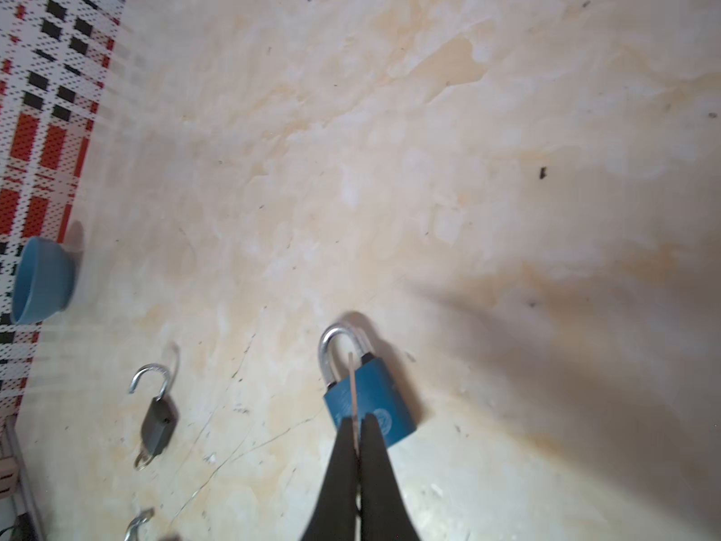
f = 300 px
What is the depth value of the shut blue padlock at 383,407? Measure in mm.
137 mm
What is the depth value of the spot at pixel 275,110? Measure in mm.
229 mm
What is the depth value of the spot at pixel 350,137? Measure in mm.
186 mm
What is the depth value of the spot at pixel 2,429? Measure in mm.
516 mm
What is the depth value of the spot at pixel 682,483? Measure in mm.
97 mm
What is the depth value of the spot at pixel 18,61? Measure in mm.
446 mm
